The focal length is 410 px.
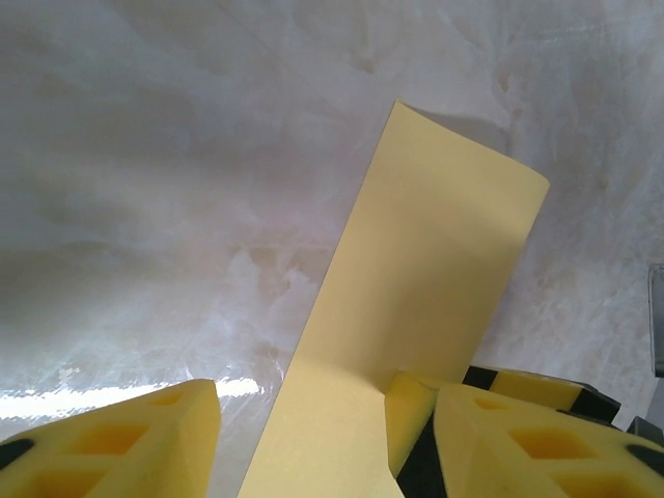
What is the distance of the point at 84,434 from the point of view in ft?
0.221

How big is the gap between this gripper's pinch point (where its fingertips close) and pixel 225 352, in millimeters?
57

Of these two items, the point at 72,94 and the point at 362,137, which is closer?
the point at 72,94

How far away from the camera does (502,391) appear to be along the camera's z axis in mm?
215

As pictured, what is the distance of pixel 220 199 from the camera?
0.411 ft

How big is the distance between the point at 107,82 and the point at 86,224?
0.036 meters

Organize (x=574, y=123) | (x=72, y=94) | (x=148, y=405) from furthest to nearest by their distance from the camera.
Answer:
(x=574, y=123) → (x=72, y=94) → (x=148, y=405)

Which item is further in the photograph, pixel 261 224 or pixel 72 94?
pixel 261 224

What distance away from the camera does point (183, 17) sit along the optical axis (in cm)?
10.7

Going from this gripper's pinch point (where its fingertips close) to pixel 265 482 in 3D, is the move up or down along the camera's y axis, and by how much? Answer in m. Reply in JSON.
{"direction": "down", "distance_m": 0.060}

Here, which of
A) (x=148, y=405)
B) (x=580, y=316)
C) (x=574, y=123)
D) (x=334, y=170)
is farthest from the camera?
(x=580, y=316)

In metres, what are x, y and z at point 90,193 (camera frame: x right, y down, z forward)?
(-0.060, -0.015, 0.104)

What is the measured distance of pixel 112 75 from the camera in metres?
0.101

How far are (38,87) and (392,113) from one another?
0.113m

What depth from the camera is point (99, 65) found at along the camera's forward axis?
0.099 metres

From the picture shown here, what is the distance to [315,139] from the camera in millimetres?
140

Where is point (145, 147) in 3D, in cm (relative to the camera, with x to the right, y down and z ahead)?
(-4.8, -2.8, 10.9)

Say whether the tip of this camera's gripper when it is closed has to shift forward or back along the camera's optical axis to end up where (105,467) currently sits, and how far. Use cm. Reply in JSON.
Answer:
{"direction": "back", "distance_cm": 3.6}

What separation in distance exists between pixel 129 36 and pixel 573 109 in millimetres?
239

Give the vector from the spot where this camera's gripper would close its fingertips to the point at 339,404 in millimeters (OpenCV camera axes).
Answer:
(6, 32, 84)

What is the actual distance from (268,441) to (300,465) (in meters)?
0.024

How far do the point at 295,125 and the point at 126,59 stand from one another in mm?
52

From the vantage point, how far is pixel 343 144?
0.483ft

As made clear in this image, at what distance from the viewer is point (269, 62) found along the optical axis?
0.124 metres

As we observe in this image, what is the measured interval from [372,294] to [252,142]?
0.082 metres

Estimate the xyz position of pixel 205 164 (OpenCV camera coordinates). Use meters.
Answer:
(-0.035, -0.026, 0.120)
